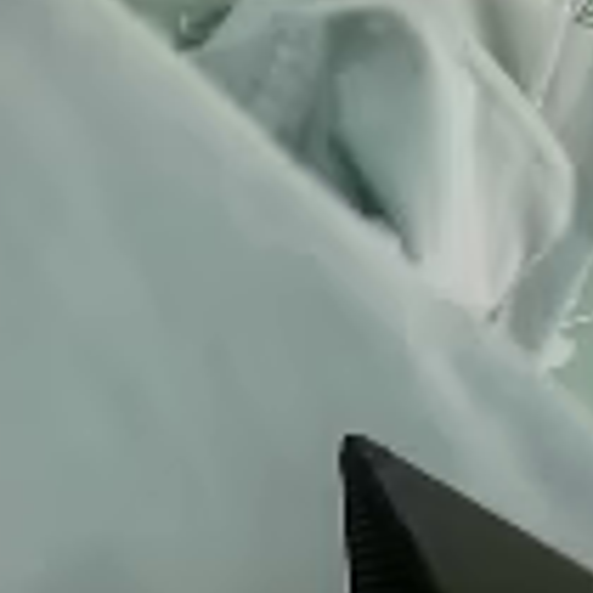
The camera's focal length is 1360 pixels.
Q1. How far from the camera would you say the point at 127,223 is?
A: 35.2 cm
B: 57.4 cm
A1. A

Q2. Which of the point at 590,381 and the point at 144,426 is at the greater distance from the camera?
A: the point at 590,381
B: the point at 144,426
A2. A

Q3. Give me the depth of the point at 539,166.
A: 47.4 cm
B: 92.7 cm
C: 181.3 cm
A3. A

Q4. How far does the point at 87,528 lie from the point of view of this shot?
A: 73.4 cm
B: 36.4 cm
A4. B

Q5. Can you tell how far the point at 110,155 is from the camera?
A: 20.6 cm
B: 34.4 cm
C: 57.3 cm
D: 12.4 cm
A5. B

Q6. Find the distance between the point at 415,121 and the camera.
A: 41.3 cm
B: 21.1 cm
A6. A

